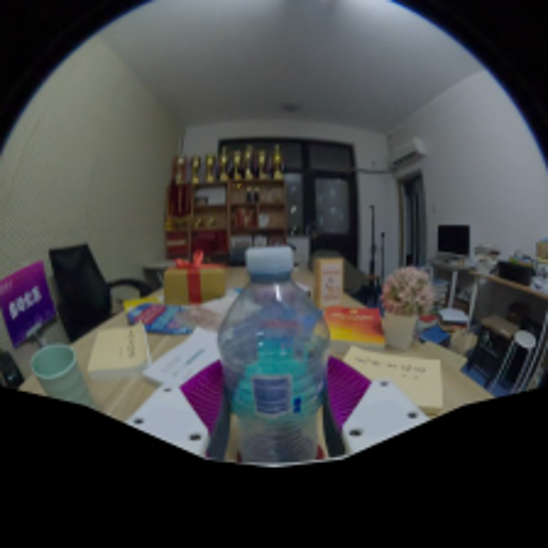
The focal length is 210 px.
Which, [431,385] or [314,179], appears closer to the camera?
[431,385]

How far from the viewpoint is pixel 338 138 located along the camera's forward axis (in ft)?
10.075

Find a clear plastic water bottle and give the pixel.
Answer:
(270, 355)

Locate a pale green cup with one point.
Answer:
(55, 373)

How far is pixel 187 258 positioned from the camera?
3006mm

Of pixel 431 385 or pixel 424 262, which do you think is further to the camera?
pixel 424 262

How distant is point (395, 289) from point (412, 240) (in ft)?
11.044

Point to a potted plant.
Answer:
(404, 299)

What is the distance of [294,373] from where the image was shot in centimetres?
9.0

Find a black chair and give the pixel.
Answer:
(81, 287)

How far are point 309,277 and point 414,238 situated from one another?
2.712 meters

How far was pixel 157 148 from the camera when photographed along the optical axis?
7.364 ft

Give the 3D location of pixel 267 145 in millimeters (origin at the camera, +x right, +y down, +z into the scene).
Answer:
(-123, -2098, 3079)

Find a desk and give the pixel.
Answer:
(502,282)

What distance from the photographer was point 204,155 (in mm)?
3003

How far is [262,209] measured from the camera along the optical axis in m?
3.038

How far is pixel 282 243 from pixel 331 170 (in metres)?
1.539

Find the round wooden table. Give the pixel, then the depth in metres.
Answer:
[128, 395], 0.207 metres

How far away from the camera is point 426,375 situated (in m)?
0.230

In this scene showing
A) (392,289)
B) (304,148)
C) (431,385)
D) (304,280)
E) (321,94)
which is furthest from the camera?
(304,148)

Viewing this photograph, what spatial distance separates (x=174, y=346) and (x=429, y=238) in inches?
123.09

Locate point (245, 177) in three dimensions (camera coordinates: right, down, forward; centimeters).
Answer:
(-43.2, -139.7, 289.6)

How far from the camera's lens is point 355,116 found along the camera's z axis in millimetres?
2644
